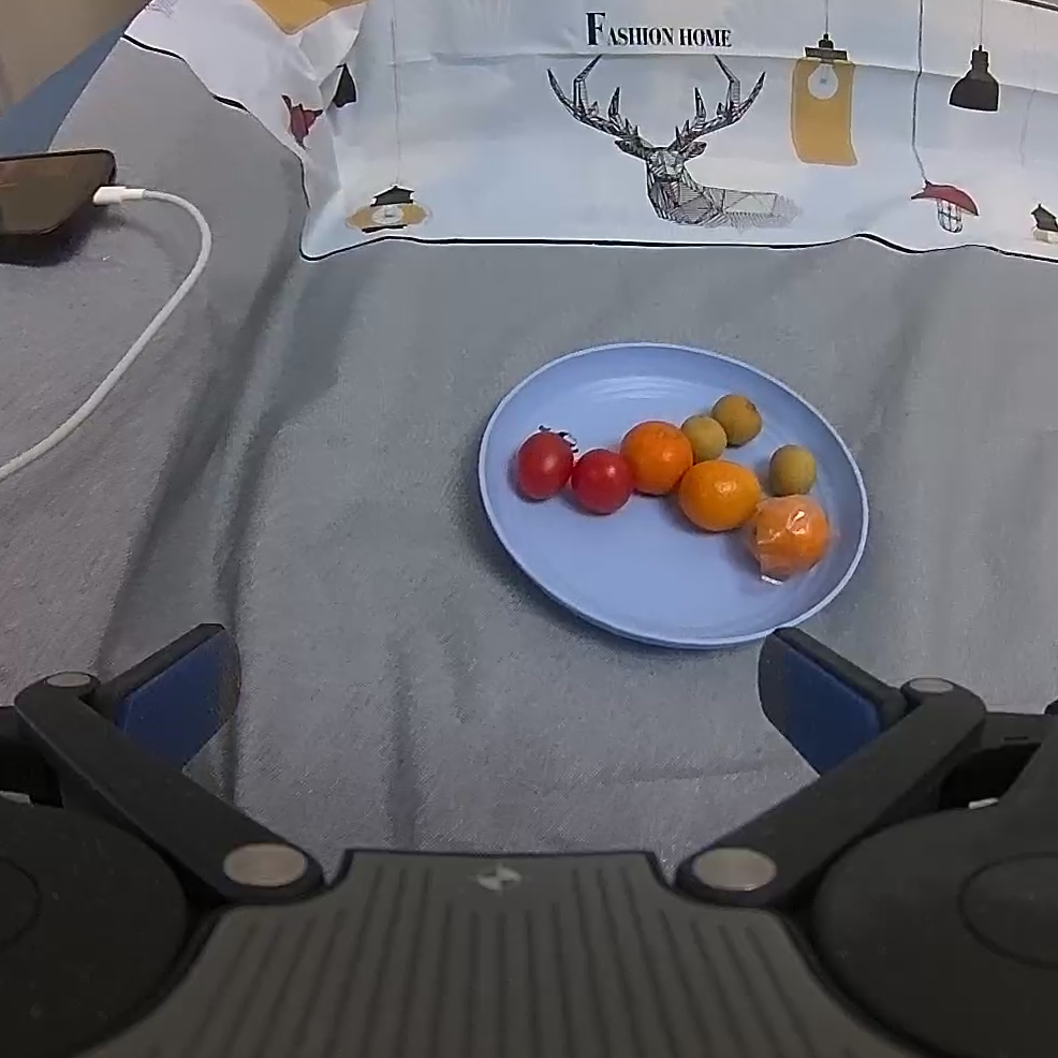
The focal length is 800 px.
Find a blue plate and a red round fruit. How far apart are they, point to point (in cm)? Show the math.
Blue plate: pixel (642, 575), depth ≈ 37.3 cm
Red round fruit: pixel (546, 454), depth ≈ 39.4 cm
Difference across the image ≈ 7.3 cm
Depth difference = 39.4 - 37.3 = 2.1 cm
Total distance = √(difference across the image² + depth difference²) = √(7.3² + 2.1²) = 7.6 cm
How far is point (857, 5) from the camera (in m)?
0.59
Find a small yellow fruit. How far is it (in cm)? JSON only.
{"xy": [737, 415], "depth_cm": 42.5}
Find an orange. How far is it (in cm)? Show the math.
Position in the image: (660, 454)
Opposite edges: (646, 422), (672, 489)
Apparent size = √((672 - 646)² + (489 - 422)²) = 72 px
Physical size ≈ 3.6 cm
Distance from the camera = focal length · physical size / apparent size = 800 · 3.6 / 72 = 40.0 cm
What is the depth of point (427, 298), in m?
0.52
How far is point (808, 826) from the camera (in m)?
0.07
